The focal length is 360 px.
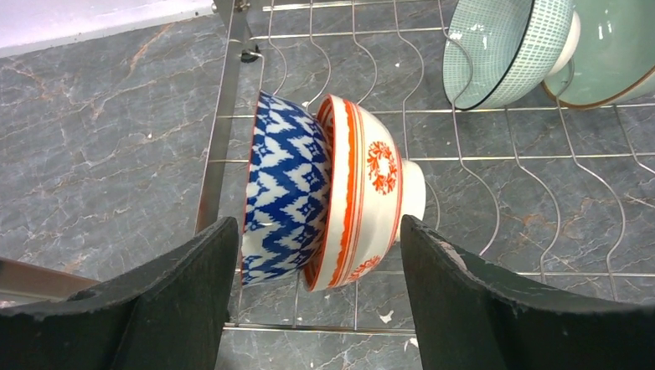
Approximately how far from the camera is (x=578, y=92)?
0.858ft

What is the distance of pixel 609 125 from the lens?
307mm

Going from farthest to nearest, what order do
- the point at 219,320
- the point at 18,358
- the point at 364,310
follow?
the point at 364,310, the point at 219,320, the point at 18,358

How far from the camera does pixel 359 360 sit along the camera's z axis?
0.259 m

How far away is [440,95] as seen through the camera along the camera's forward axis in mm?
336

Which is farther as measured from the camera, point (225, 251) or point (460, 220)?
point (460, 220)

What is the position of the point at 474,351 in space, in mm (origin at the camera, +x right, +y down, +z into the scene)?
(31, 35, 77)

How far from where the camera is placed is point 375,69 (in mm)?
354

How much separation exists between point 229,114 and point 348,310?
8.11 inches

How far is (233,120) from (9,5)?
30.5 cm

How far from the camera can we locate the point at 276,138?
6.72 inches

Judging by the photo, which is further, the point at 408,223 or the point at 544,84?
the point at 544,84

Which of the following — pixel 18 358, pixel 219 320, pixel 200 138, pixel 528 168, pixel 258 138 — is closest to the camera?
pixel 18 358

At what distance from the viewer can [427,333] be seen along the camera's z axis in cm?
11.1

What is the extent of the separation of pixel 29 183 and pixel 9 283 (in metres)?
0.314

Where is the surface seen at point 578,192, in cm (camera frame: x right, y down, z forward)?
(19.9, 0.6, 28.8)

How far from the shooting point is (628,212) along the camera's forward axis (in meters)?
0.278

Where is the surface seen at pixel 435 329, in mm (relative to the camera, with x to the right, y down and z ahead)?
(31, 41, 103)

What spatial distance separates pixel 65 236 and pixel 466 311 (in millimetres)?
360

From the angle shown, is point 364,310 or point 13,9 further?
point 13,9

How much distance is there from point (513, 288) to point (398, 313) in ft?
0.671

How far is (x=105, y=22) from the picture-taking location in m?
0.423

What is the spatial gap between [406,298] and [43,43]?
1.629ft
